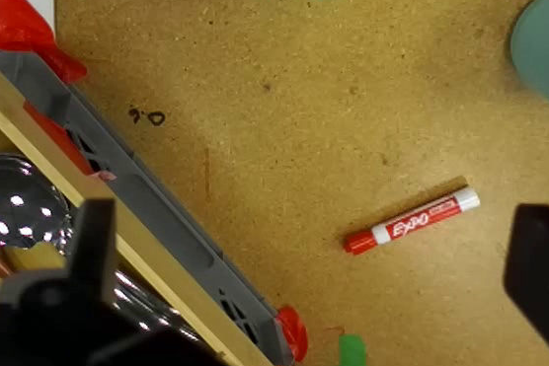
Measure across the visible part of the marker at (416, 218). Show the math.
Actual size ≈ 12.2 cm
Edges: (344, 247), (477, 194)
Size in pixels = √((477 - 344)² + (247 - 194)²) = 143 px
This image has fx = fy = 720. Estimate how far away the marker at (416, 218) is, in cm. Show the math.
Depth = focal length · actual size / size in pixels = 720 · 12.2 / 143 = 61.4 cm
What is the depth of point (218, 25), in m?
0.558
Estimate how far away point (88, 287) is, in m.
0.123
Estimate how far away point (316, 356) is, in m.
0.714
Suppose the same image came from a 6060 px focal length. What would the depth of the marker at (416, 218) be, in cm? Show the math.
Depth = focal length · actual size / size in pixels = 6060 · 12.2 / 143 = 517.0 cm
